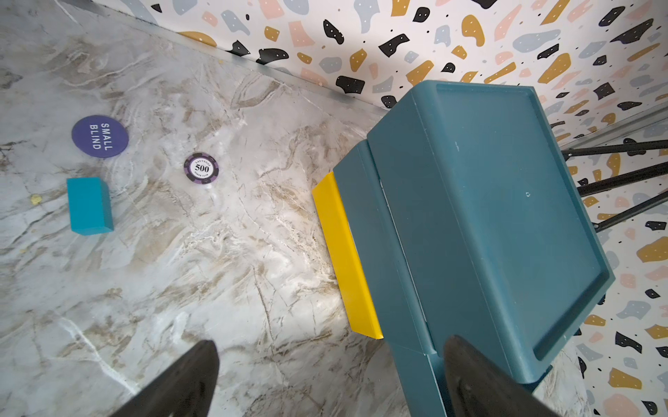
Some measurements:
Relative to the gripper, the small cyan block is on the left.
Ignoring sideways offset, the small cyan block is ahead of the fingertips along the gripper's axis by 14 cm.
